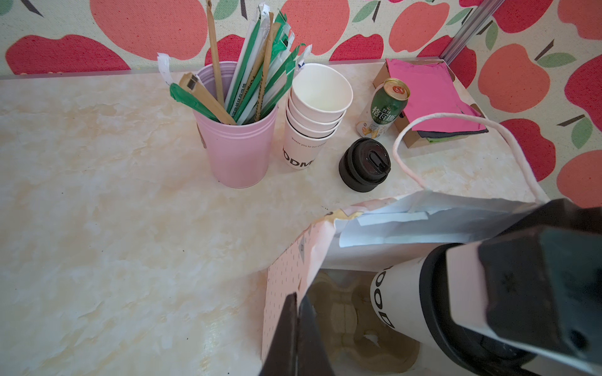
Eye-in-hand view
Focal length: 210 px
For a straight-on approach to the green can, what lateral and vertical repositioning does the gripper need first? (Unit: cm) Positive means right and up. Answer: 17.7, 2.9
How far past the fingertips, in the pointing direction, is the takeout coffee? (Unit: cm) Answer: 6.7
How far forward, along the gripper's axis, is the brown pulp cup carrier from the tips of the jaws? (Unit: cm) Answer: 12.9
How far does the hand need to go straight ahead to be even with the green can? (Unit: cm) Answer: 35.7
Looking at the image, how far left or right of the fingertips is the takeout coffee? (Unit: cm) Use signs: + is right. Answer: 9.9
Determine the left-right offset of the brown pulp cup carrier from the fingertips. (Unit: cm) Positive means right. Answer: 6.3
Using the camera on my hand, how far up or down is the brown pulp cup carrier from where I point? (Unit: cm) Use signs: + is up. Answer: -19.5
